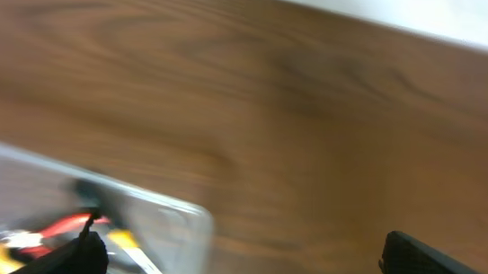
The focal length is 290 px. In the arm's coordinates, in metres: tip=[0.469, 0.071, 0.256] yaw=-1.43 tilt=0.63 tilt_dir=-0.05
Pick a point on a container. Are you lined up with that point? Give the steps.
Container: pixel (13, 182)
Where the gripper would land if lowered vertically: (213, 219)
Error right in the image: about -0.230 m
Error up in the image: about 0.041 m
Image right, in the arm's axes = (cos(yaw), sin(yaw)) = (cos(-1.43), sin(-1.43)) = (0.140, -0.990)
Image up, in the arm's axes = (-sin(yaw), cos(yaw)) = (0.990, 0.140)
Move = error right * image right + error up * image up = -0.230 * (0.140, -0.990) + 0.041 * (0.990, 0.140) = (0.008, 0.233) m
Goal = tip + move = (0.469, 0.071) + (0.008, 0.233) = (0.477, 0.304) m
Length of the move = sqrt(0.008^2 + 0.233^2) = 0.233 m
Lined up (within 0.02 m)? 0.233 >= 0.02, so no
